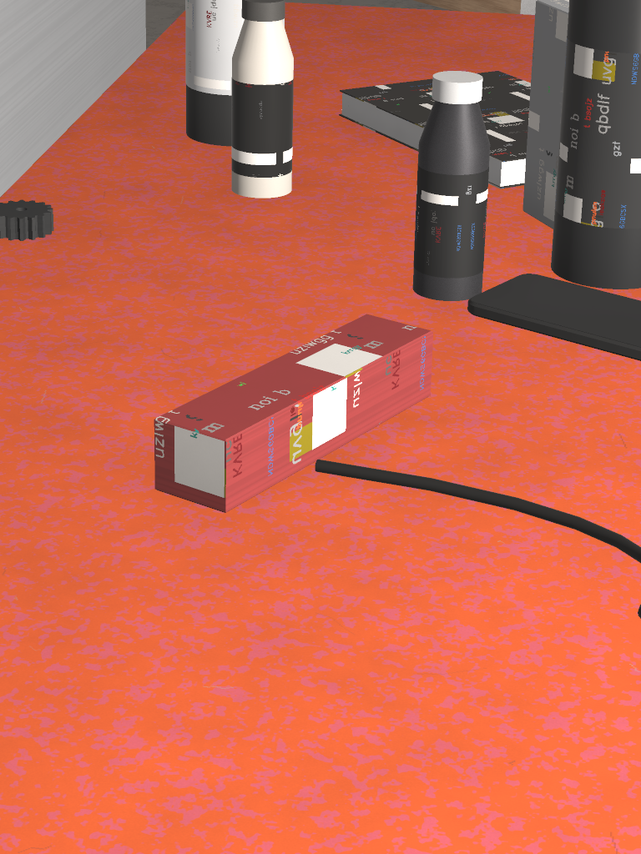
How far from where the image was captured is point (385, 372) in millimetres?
1067

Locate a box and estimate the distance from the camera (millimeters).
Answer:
(290, 412), 1000 millimeters

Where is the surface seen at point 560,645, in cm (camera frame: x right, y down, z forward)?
(10.2, 9.3, 86.4)

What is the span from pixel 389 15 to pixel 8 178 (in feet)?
1.73

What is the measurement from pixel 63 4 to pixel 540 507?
3.155ft

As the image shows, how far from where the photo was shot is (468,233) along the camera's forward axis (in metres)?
1.24

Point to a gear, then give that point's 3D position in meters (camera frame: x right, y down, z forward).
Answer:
(25, 220), at (-0.195, -0.136, 1.344)

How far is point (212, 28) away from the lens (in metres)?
1.53

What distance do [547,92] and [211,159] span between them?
11.24 inches

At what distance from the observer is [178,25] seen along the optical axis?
6.412 feet

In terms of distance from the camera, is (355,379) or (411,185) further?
(411,185)

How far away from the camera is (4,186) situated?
1642 millimetres

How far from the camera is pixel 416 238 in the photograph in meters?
1.26

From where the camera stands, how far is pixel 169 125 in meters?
1.62

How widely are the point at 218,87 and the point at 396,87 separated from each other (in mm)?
179

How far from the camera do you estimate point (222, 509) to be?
38.37 inches

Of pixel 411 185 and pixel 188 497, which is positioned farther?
pixel 411 185

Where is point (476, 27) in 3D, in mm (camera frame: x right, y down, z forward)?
(152, -387, 1972)

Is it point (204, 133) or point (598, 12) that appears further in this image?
point (204, 133)
